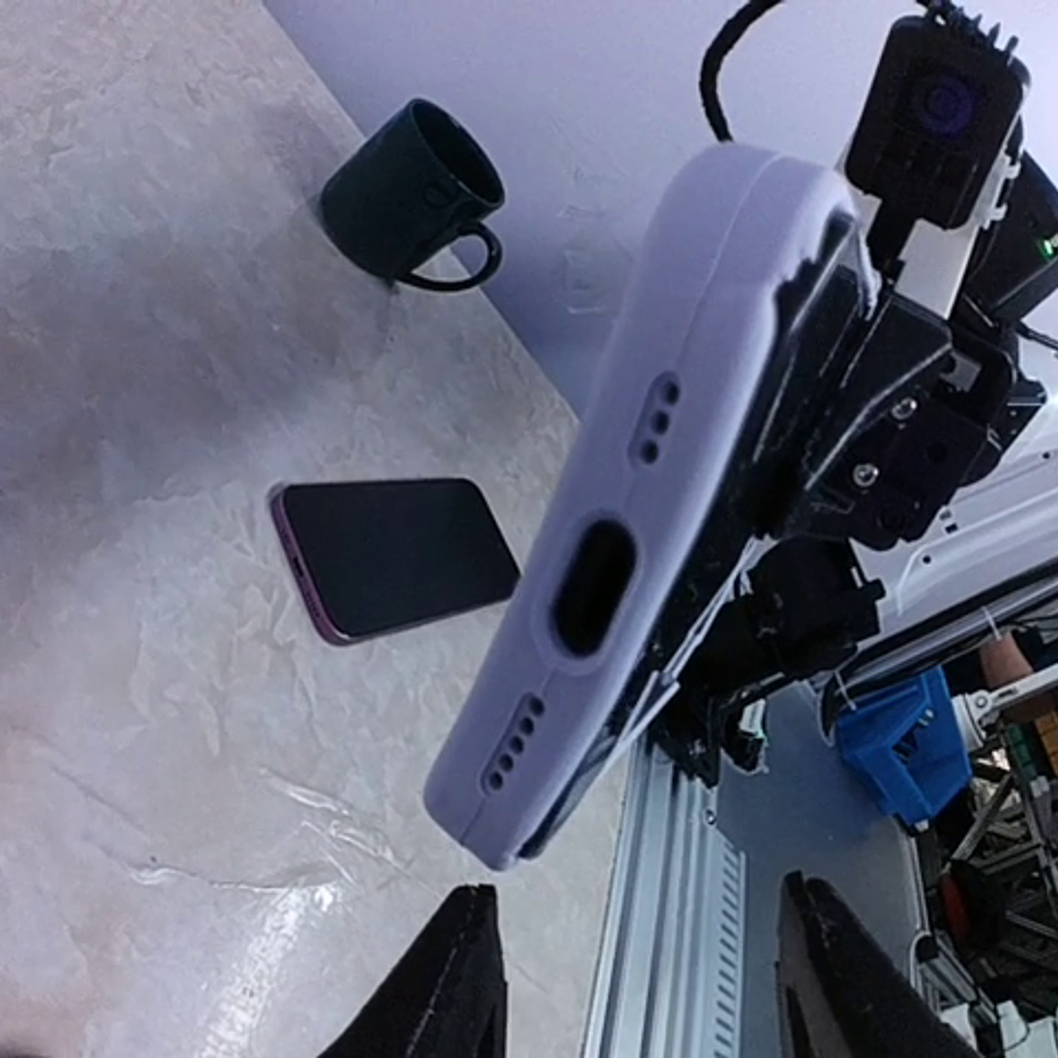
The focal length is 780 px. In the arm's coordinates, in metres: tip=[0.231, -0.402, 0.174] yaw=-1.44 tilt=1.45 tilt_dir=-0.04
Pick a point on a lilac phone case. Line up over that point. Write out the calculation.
Lilac phone case: pixel (662, 452)
Spot straight below the gripper: (143, 1012)
Offset right in the picture ≈ -0.054 m, after correcting for the viewing angle (in raw pixels, the point is right of the landing spot)
Offset up in the picture ≈ 0.004 m
Picture right, in the arm's axes = (cos(yaw), sin(yaw)) = (cos(-1.44), sin(-1.44)) = (0.130, -0.991)
Picture up, in the arm's axes = (-sin(yaw), cos(yaw)) = (0.991, 0.130)
Move = offset right · picture right + offset up · picture up = -0.054 · (0.130, -0.991) + 0.004 · (0.991, 0.130) = (-0.003, 0.054) m
Target = tip + move = (0.231, -0.402) + (-0.003, 0.054) = (0.228, -0.348) m
Distance to move = √((-0.003)² + 0.054²) = 0.054 m
Lined up before moving (within 0.02 m)? 0.054 ≥ 0.02, so no
